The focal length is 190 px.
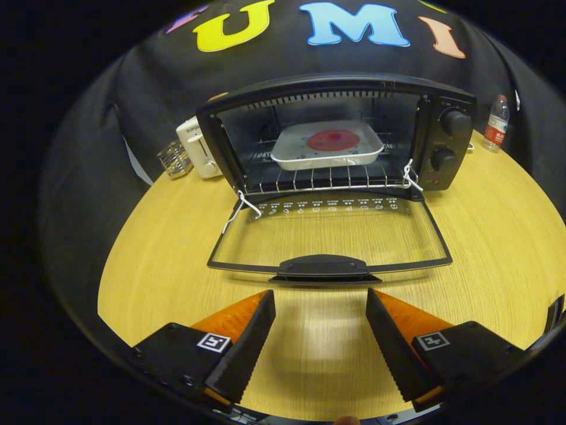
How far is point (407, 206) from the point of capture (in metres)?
0.194

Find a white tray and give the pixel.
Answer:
[327,155]

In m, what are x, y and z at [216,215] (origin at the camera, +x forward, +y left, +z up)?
(0.281, 0.104, -0.004)

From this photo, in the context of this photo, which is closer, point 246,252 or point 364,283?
point 364,283

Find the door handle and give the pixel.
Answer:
(323, 267)

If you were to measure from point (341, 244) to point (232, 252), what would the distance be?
123 mm

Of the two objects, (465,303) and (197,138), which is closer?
(465,303)

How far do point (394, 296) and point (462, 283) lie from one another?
82 millimetres

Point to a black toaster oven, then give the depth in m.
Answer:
(443,118), 0.108 m

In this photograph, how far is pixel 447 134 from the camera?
0.398 ft

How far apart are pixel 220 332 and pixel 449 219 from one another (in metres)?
0.265

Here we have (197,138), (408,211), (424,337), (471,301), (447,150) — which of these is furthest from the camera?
(197,138)

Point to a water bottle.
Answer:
[496, 124]

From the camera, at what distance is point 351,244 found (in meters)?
0.185

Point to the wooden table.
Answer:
(501, 248)

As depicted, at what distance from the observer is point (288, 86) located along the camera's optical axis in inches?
5.08

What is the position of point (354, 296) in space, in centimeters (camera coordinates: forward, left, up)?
(15.1, -6.3, -9.0)

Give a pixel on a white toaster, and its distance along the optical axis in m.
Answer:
(196,147), 0.290 m

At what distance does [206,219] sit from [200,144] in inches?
5.68

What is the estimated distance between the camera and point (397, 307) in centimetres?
9.2

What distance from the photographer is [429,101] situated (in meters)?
0.102

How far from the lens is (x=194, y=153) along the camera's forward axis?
0.986 ft

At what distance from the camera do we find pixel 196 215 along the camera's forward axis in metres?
0.293
